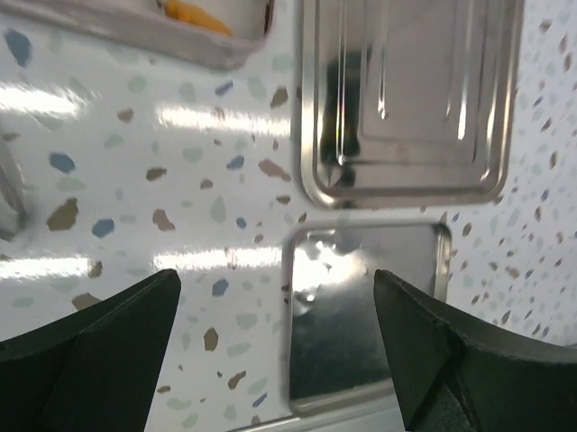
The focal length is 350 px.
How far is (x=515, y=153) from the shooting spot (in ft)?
1.36

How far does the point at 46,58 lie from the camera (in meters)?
0.23

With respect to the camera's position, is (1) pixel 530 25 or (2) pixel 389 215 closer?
(2) pixel 389 215

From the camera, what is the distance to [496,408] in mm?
62

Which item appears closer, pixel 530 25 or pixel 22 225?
pixel 22 225

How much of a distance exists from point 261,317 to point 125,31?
239 millimetres

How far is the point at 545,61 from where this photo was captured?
0.41 m

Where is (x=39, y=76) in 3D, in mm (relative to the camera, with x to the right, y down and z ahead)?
(-166, -93, 225)

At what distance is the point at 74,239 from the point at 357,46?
0.917 ft

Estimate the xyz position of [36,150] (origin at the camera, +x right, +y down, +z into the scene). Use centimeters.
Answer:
(-17.1, -4.5, 23.0)

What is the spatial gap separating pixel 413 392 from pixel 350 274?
241 millimetres

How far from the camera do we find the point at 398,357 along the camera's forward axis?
0.12m

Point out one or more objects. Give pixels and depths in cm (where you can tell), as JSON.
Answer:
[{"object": "cookies", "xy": [195, 13]}, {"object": "box", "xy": [135, 31], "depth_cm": 22.0}]

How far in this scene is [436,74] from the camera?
1.156ft

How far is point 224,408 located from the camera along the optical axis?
12.19 inches

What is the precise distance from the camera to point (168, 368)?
28.5cm

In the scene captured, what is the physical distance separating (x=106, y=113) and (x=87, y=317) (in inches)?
7.70

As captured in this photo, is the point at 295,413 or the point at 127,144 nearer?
the point at 127,144
